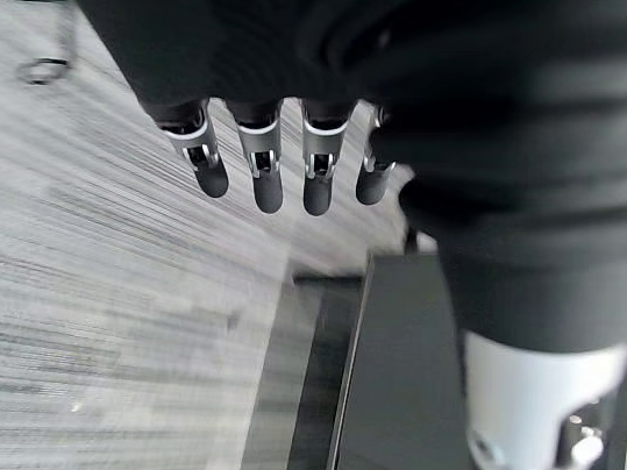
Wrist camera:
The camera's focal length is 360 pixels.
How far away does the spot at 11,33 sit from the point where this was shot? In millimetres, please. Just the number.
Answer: 538
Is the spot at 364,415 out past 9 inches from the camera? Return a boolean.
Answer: true
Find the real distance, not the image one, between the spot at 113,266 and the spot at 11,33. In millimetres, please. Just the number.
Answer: 370
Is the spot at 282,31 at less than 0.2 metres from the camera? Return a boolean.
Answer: true
